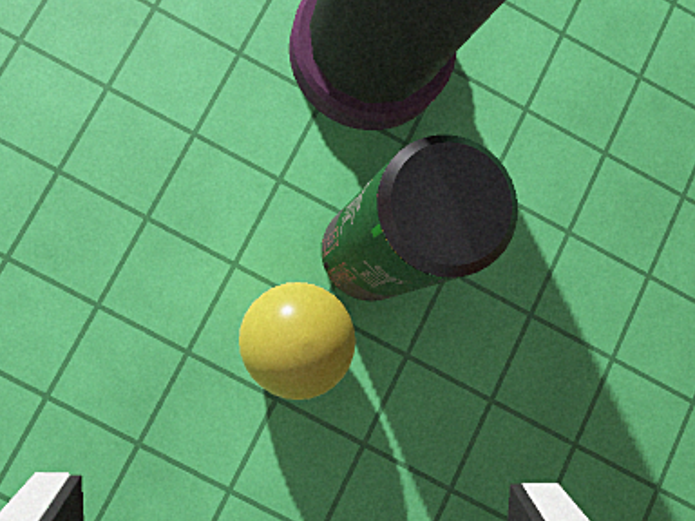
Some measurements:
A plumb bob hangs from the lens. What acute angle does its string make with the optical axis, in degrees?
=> About 13°
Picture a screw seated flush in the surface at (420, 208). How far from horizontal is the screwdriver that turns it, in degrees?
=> About 90°
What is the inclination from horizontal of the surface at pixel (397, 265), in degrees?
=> About 89°
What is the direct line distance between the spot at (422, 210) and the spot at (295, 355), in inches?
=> About 4 in
